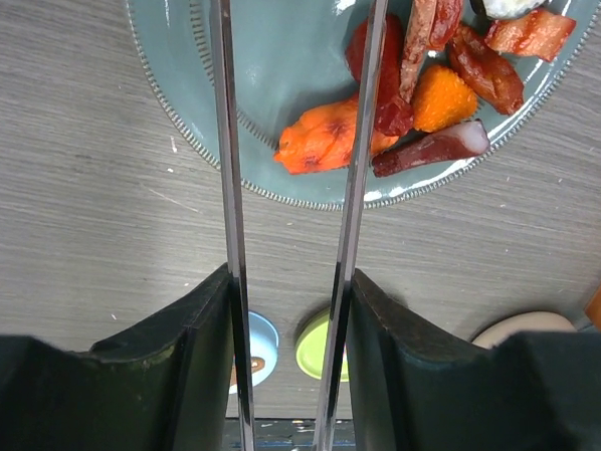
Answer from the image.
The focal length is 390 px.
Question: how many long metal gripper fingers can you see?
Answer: two

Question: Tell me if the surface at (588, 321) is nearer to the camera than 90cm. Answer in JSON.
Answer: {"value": true}

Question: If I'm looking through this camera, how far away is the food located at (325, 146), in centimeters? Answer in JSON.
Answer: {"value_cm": 20.6}

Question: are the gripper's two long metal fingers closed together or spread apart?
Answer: they're spread apart with a gap between them.

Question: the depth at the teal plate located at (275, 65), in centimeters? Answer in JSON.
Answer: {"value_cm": 19.3}

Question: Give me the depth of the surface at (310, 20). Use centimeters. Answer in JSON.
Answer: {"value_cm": 18.3}

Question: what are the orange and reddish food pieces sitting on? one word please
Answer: plate

